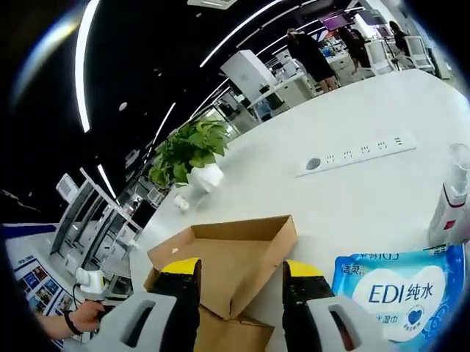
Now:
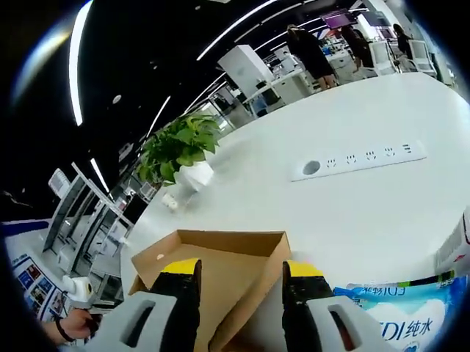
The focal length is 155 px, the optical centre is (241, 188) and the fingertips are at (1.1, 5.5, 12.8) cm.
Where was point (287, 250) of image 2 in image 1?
[293, 233]
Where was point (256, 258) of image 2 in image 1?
[262, 243]
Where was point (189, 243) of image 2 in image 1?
[203, 237]
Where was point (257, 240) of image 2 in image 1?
[264, 225]
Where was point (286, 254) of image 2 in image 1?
[291, 237]
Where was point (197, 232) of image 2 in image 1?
[212, 225]
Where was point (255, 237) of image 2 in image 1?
[263, 222]
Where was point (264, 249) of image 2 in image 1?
[269, 233]
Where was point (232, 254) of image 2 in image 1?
[240, 241]
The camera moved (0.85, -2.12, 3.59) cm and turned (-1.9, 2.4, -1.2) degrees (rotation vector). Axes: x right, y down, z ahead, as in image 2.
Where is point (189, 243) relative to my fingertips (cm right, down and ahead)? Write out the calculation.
In image 1: (203, 237)
Lens distortion: too large to triangulate
Depth by eye ≈ 34.1 cm
Right of the camera ≈ -12.3 cm
Down from the camera ≈ 13.1 cm
From the fingertips = (right, down, depth) - fingertips = (-12.3, 13.1, 34.1) - (1.1, 5.5, 12.8) = (-13.4, 7.6, 21.3) cm
Would the fingertips close on that exact spot? no
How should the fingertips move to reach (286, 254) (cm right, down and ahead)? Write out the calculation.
In image 1: (291, 237)
Lens distortion: too large to triangulate
Depth by eye ≈ 16.7 cm
Right of the camera ≈ 5.3 cm
Down from the camera ≈ 7.9 cm
From the fingertips = (right, down, depth) - fingertips = (5.3, 7.9, 16.7) - (1.1, 5.5, 12.8) = (4.2, 2.4, 3.9) cm
Would the fingertips close on that exact spot? no
